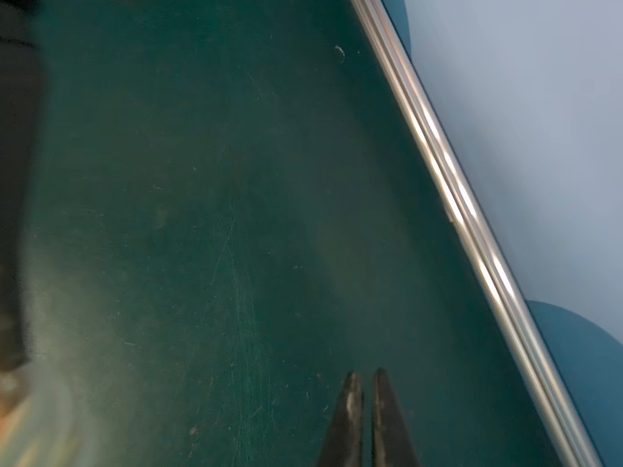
Compare the depth of the spot at pixel (326, 244) and the spot at pixel (188, 345). Which is farther?
Answer:
the spot at pixel (326, 244)
Compare the depth of the spot at pixel (110, 383) and the spot at pixel (419, 97). Which is farther?
Answer:
the spot at pixel (419, 97)
Compare the depth of the spot at pixel (276, 314) and the spot at pixel (263, 92). Which is farther?
Answer:
the spot at pixel (263, 92)
Could you tell me how far apart the spot at pixel (326, 244) and the spot at pixel (91, 91) really are in m?
Answer:
0.343 m
how far the spot at pixel (110, 383) from the spot at pixel (276, 314)
Answer in m.
Answer:
0.173 m
